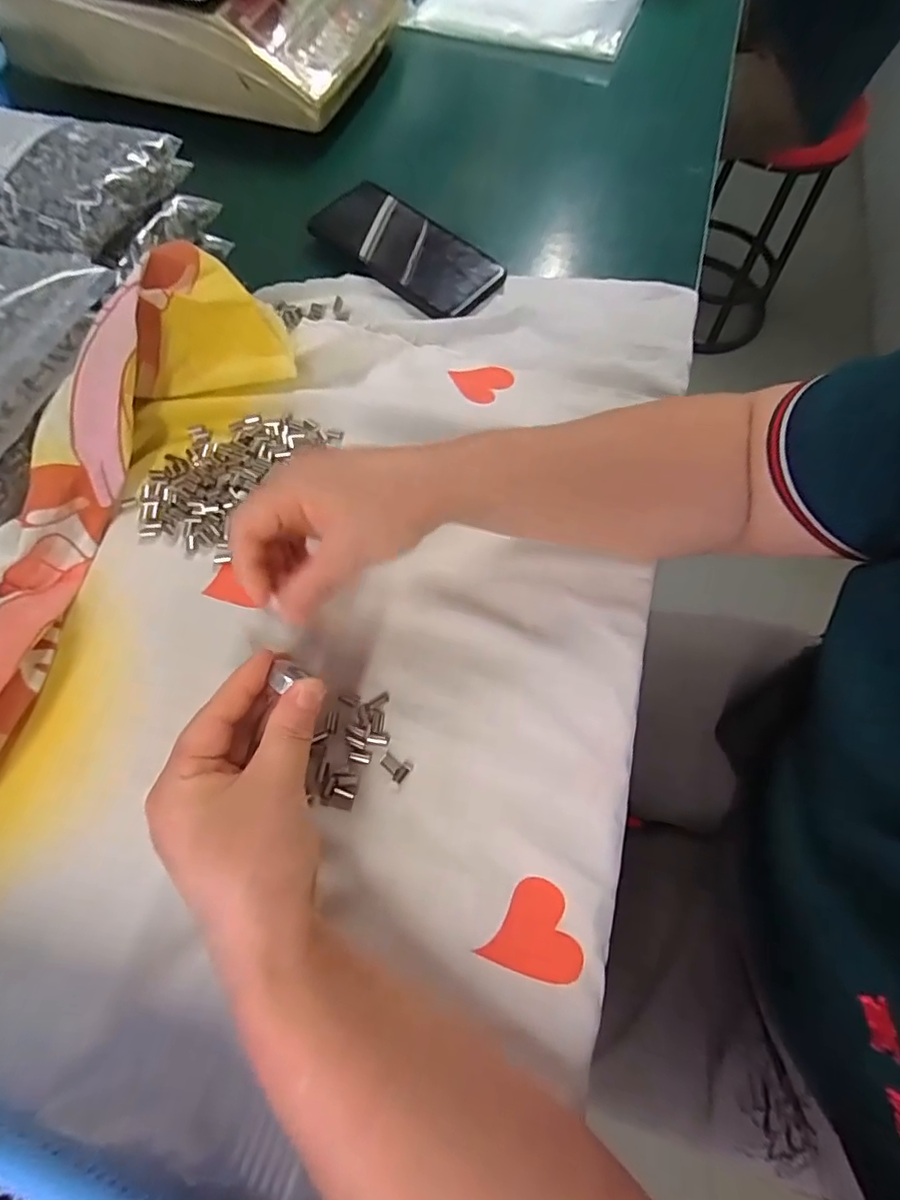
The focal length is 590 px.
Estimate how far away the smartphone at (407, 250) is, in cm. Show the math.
Edge pixels: (330, 202), (482, 302)
True span across the line of sight ≈ 15.0 cm
Span in the image = √((482 - 330)² + (302 - 202)²) = 182 px
Distance from the camera = focal length · true span / span in the image = 590 · 15.0 / 182 = 48.6 cm
